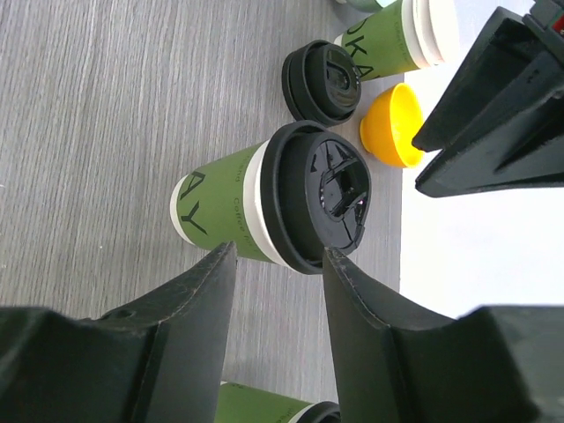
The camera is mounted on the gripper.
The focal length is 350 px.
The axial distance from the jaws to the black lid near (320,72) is 23.4 centimetres.
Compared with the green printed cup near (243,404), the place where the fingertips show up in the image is higher.
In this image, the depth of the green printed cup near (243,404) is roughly 22.9 centimetres.
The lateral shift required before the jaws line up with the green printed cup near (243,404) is 2.4 centimetres to the left.
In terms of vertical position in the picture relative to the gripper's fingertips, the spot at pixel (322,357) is further down.
